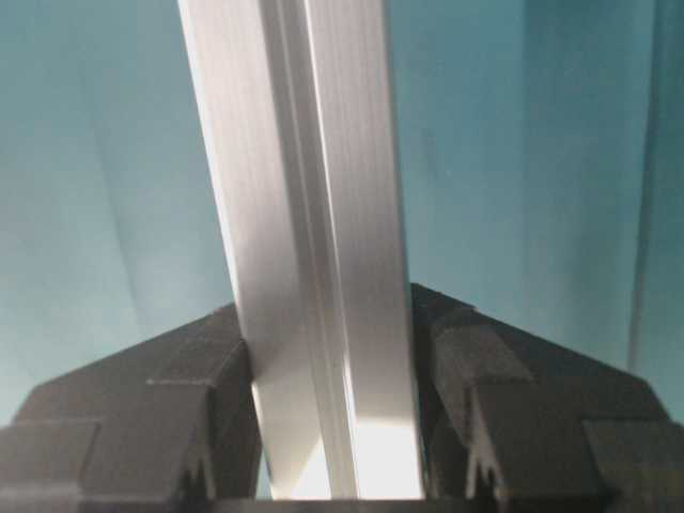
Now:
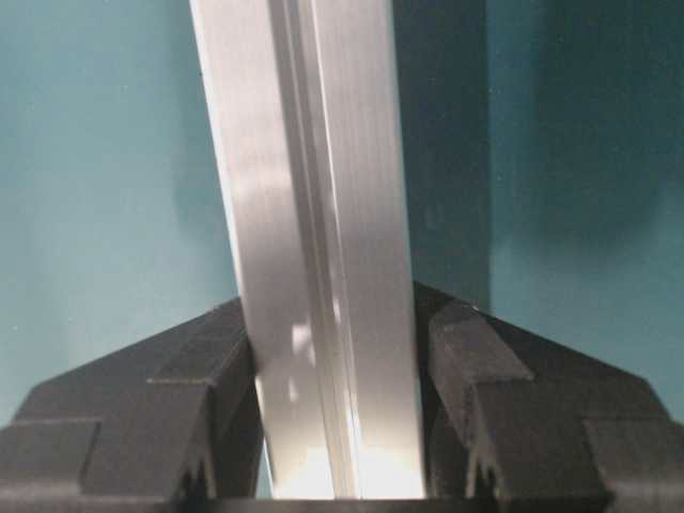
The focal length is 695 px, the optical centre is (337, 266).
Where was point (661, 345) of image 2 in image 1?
[492, 152]
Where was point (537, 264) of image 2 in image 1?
[437, 115]
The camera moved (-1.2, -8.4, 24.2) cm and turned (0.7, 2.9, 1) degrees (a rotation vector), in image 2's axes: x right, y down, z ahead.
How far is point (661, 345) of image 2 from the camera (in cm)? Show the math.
Same point in image 1: (492, 152)
Lens distortion: small
Corrected for the turn = (492, 152) rotated by (-0.7, -2.9, -1) degrees = (453, 159)
Parallax in x = 453 - 661 = -208 px
Pixels from centre = 453 - 337 = 116 px
Depth = (focal length * move right - pixels from centre * move ahead) / parallax = (695 * (-1.2) - 116 * 24.2) / (-208) = (-834 - 2807.2) / (-208) = -3641.2 / (-208) = 17.5 cm
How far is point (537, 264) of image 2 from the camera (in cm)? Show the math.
Same point in image 1: (437, 115)
Lens distortion: small
Corrected for the turn = (437, 115) rotated by (-0.7, -2.9, -1) degrees = (399, 123)
Parallax in y = 123 - 264 = -141 px
Pixels from centre = 123 - 266 = -143 px
Depth = (focal length * move down - pixels from centre * move ahead) / parallax = (695 * (-8.4) - (-143) * 24.2) / (-141) = (-5838 - (-3460.6)) / (-141) = -2377.4 / (-141) = 16.9 cm
